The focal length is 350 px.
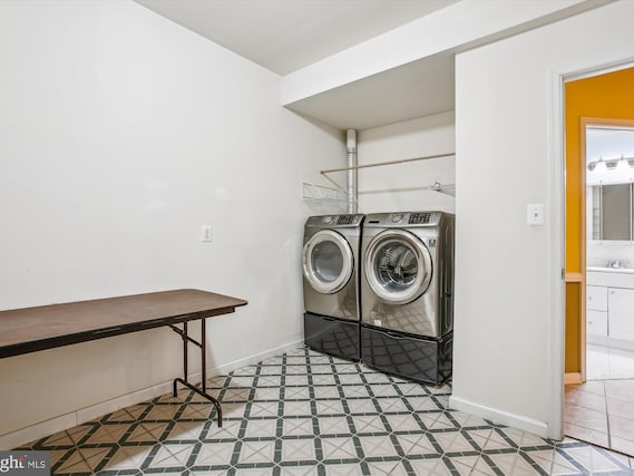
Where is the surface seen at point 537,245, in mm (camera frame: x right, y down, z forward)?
(1166, 41, 1796)

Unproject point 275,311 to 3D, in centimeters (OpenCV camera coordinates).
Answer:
(-35, 63, 303)

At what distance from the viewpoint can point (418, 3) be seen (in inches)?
80.9

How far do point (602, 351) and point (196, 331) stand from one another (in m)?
3.58

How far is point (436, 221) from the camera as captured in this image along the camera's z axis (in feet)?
7.49

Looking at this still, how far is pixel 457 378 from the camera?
6.84ft

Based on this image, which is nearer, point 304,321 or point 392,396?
point 392,396

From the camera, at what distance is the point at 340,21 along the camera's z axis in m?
2.26

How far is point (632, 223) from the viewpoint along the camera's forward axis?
3586 millimetres

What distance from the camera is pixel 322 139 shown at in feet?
11.4

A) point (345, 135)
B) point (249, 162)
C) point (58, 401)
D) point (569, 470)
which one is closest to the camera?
point (569, 470)

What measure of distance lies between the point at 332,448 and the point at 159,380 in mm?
1240

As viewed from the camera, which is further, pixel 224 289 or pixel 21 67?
pixel 224 289

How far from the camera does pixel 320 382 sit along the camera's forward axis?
2.45m

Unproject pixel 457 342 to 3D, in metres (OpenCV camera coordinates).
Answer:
(0.85, 0.63, 2.08)

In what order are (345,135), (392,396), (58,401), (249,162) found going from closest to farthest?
1. (58,401)
2. (392,396)
3. (249,162)
4. (345,135)

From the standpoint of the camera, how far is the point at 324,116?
3.32 m

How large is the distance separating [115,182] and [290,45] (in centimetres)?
154

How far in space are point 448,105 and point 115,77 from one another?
2.50 meters

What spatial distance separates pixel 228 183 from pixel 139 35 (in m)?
1.04

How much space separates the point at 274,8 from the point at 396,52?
0.82 m

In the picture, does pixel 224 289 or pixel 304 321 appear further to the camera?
pixel 304 321

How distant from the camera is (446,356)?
2431mm
